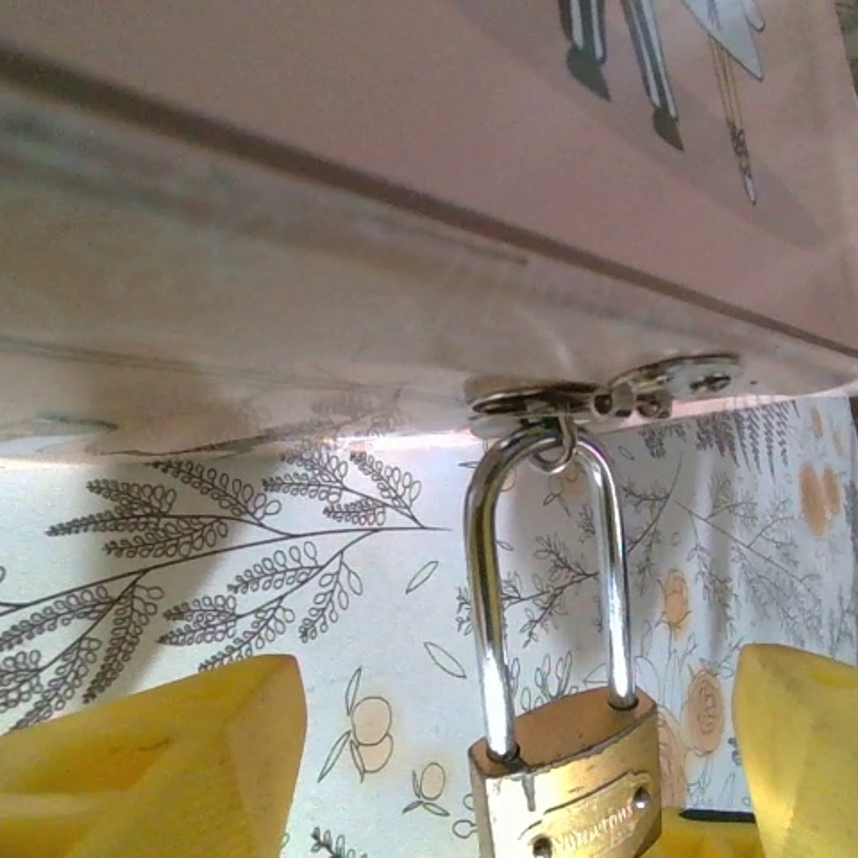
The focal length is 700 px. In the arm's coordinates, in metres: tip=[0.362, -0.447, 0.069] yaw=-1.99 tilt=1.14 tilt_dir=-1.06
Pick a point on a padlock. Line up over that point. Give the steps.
Padlock: at (563, 787)
Where the gripper would land: (486, 685)
Offset right in the picture ≈ 0.011 m
Offset up in the picture ≈ -0.013 m
Picture right, in the arm's axes = (cos(yaw), sin(yaw)) = (cos(-1.99), sin(-1.99)) = (-0.407, -0.913)
Picture up, in the arm's axes = (-sin(yaw), cos(yaw)) = (0.913, -0.407)
Move = offset right * picture right + offset up * picture up = 0.011 * (-0.407, -0.913) + (-0.013) * (0.913, -0.407) = (-0.016, -0.005) m
Target = tip + move = (0.362, -0.447) + (-0.016, -0.005) = (0.346, -0.452) m
Distance to move = sqrt((-0.016)^2 + (-0.005)^2) = 0.017 m
Already lined up (within 0.02 m)? 0.017 < 0.02, so yes
